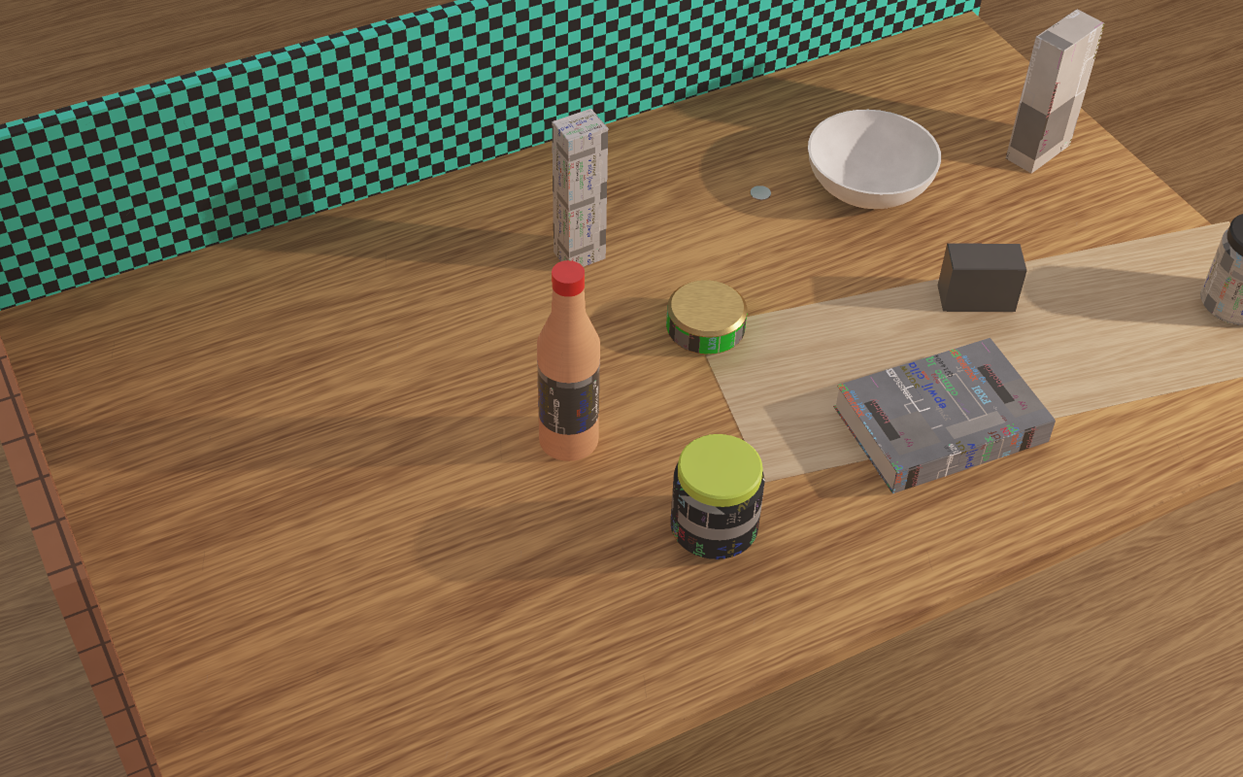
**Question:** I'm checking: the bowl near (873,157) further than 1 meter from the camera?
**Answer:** yes

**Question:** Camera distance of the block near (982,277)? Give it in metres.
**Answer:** 1.7 meters

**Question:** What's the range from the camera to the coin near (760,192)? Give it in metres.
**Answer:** 1.9 meters

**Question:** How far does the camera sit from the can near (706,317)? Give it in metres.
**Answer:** 1.7 meters

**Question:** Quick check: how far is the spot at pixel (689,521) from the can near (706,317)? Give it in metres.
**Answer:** 0.3 meters

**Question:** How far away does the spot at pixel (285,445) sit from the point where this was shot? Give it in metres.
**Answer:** 1.6 meters

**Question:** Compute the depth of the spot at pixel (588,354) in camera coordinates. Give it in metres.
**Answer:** 1.5 meters

